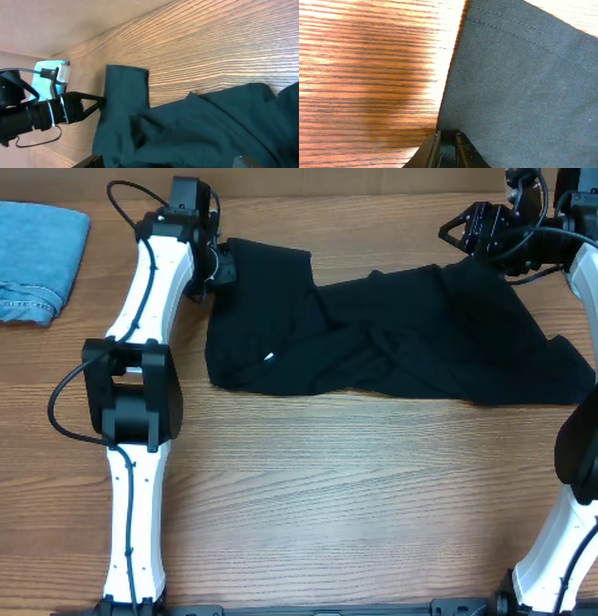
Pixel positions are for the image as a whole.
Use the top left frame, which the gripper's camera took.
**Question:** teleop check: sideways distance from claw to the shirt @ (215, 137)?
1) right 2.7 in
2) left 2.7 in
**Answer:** 1

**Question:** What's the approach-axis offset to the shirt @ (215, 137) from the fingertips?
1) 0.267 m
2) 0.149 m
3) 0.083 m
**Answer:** 2

